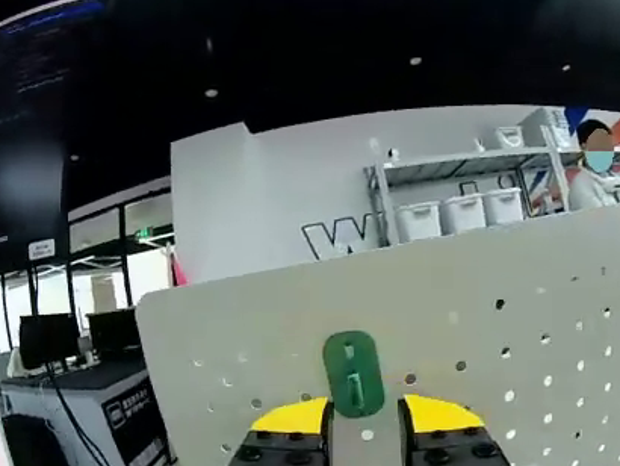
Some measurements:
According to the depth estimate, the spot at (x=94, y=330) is 2.679 meters from the camera.
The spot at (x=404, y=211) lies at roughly 2.041 meters from the camera.
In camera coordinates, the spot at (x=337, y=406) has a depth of 0.138 meters.
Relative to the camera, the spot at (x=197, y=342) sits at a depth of 0.150 meters.
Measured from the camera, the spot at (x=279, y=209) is 2.785 meters away.
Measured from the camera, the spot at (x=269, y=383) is 0.143 meters away.
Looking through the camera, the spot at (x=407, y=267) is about 0.142 meters away.
